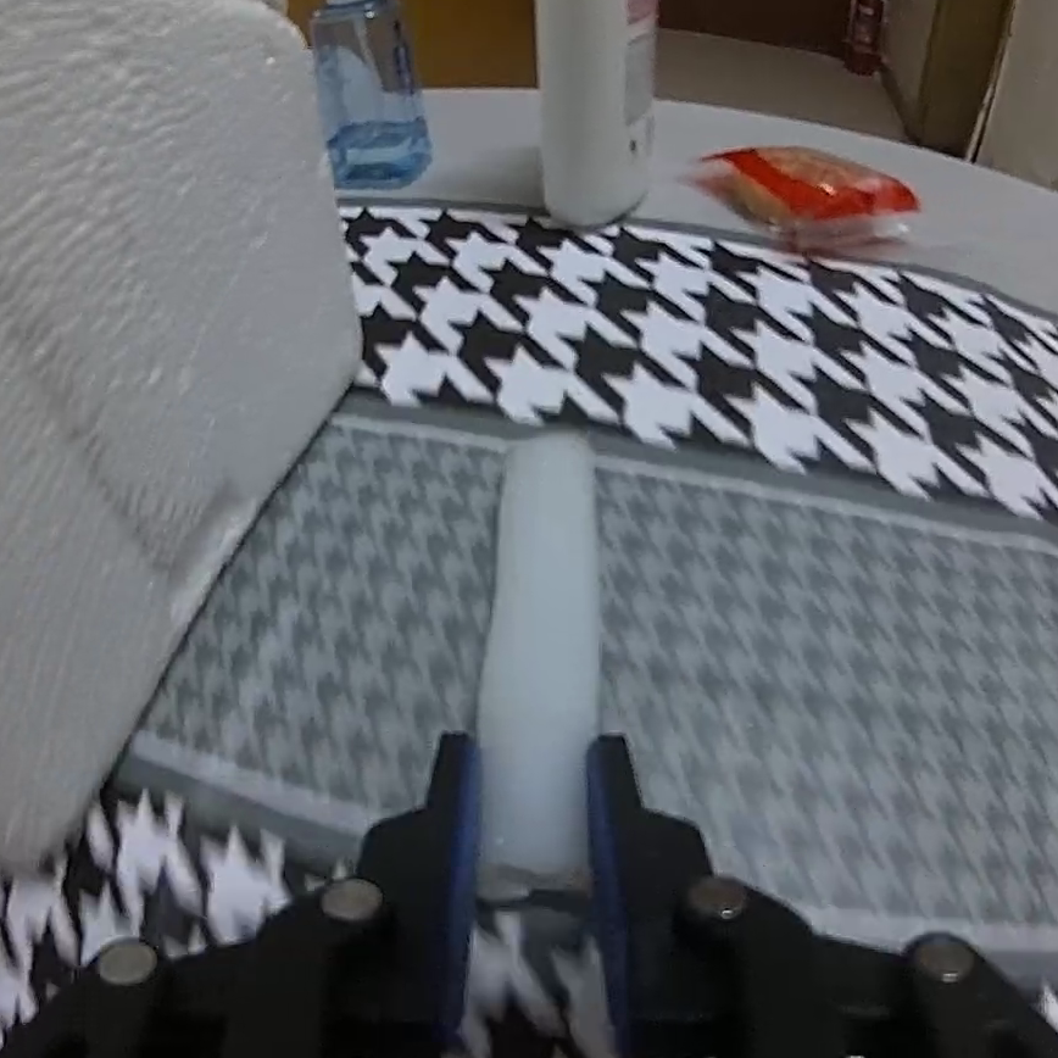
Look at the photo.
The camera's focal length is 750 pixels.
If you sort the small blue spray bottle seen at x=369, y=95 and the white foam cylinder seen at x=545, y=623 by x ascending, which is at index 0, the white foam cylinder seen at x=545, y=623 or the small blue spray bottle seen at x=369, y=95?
the small blue spray bottle

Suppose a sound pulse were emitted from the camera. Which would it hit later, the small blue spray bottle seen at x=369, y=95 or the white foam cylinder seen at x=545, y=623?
the small blue spray bottle

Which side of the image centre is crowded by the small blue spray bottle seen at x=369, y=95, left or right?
left

